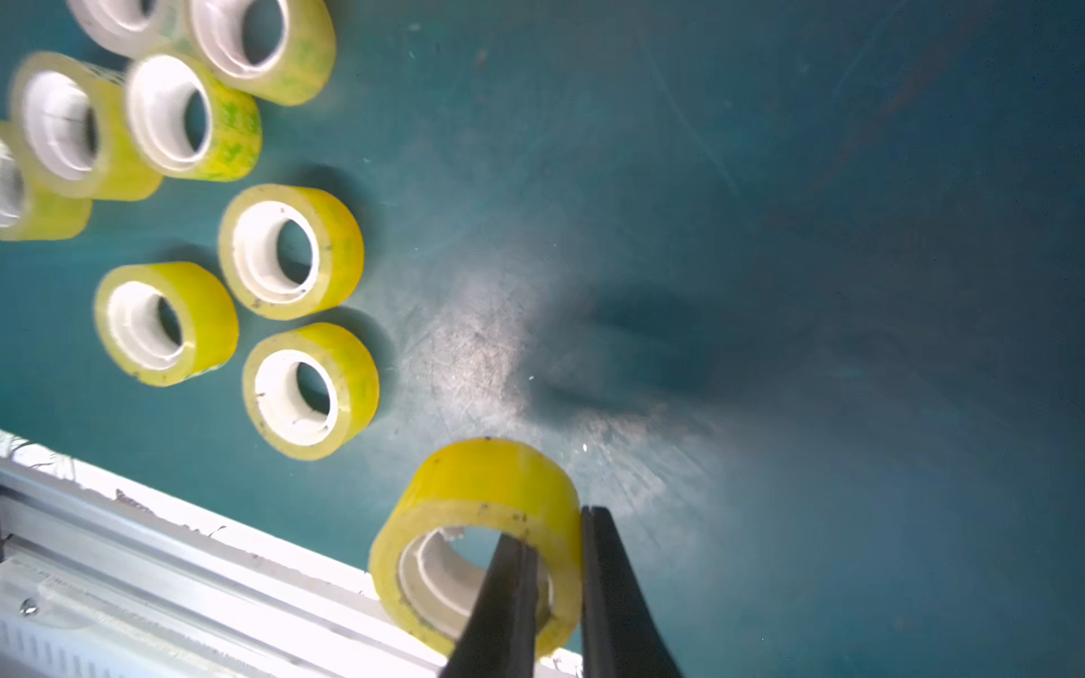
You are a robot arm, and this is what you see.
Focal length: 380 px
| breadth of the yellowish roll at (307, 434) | 50 millimeters |
